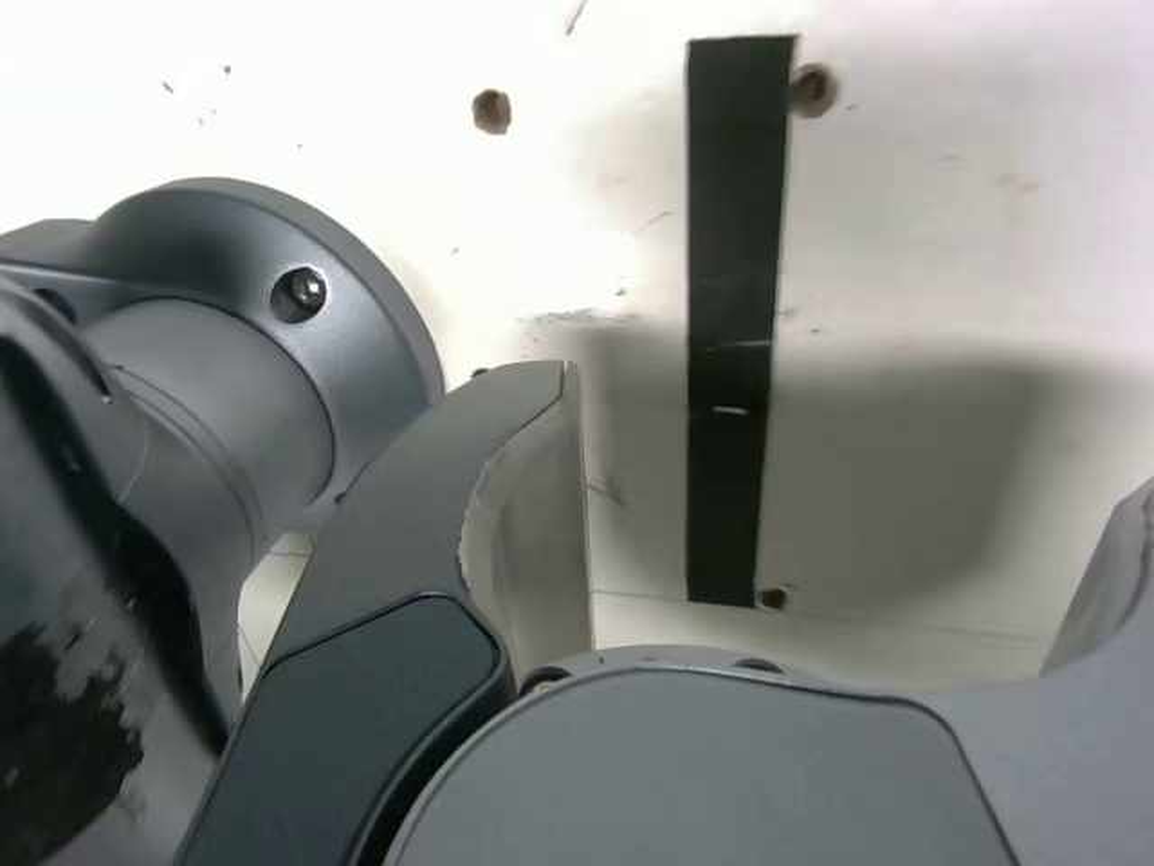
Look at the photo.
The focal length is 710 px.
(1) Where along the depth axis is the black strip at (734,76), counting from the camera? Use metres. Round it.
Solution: approx. 0.13 m
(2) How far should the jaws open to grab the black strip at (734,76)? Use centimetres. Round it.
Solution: approx. 2 cm
